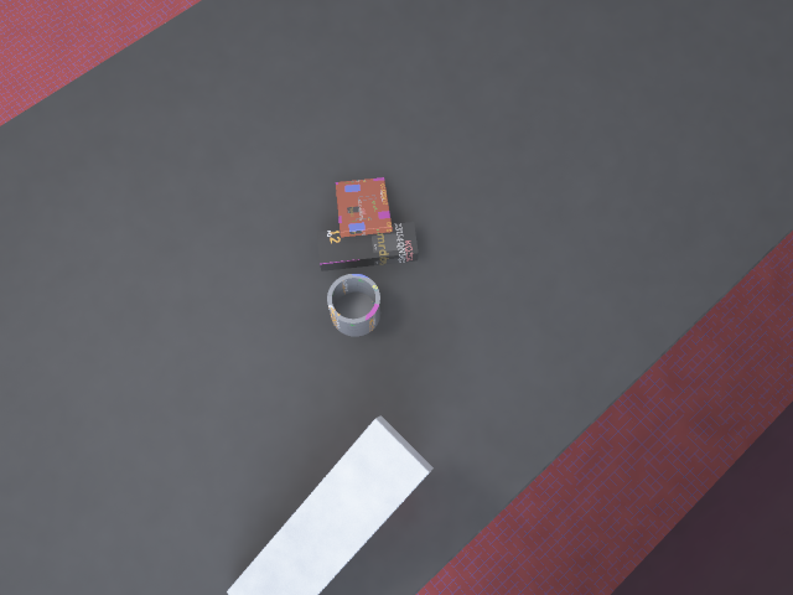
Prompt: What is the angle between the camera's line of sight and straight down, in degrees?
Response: 21°.

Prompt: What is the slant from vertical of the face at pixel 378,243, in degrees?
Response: 90°.

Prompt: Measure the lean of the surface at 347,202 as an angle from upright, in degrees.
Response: 72°.

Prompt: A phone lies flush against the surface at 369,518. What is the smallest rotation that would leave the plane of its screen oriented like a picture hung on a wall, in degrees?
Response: 60°.

